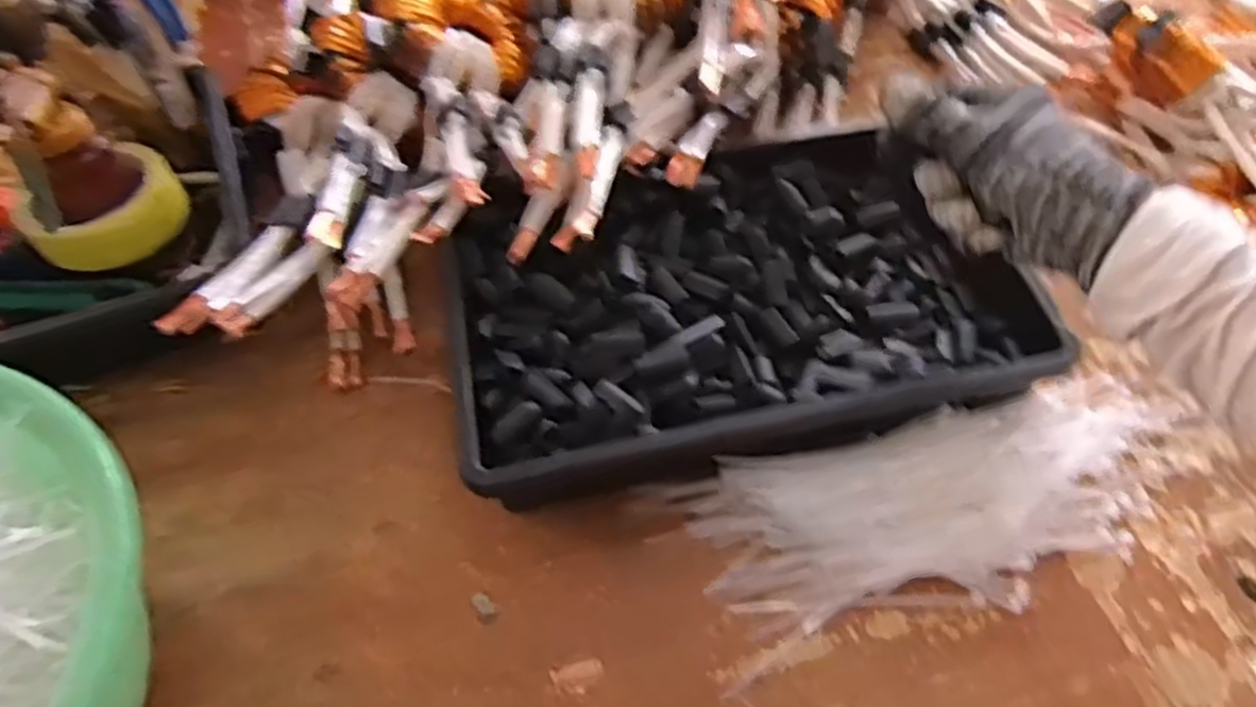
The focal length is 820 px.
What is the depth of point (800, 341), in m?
0.515
